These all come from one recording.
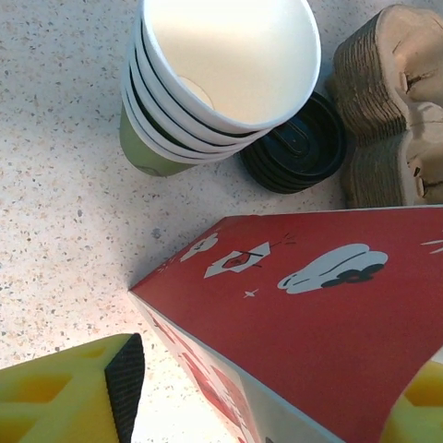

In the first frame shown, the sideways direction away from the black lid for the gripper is left.
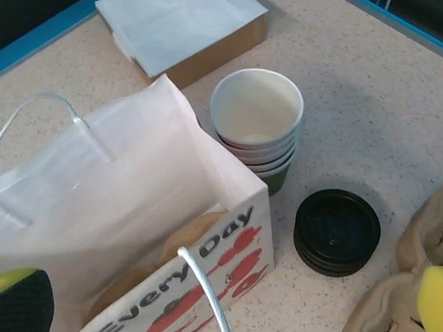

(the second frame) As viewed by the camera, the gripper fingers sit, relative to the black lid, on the left.
